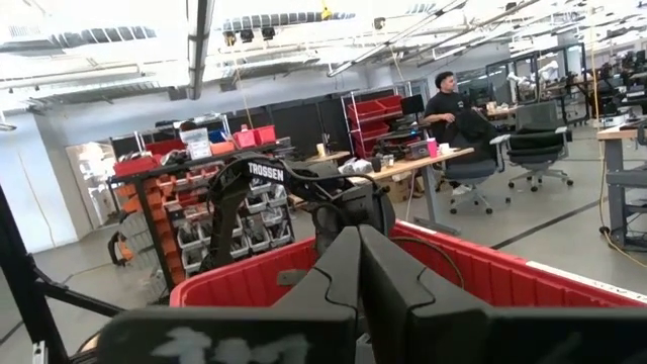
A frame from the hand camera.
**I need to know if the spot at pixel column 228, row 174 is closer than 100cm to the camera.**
yes

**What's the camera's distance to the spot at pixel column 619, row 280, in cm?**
Around 190.4cm.

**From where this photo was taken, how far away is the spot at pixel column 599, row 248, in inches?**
Roughly 89.7in.

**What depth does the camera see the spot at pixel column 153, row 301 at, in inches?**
Roughly 109.1in from the viewpoint.

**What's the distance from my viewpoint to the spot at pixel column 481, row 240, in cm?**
283.7cm.

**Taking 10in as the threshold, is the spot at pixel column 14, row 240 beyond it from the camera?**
yes

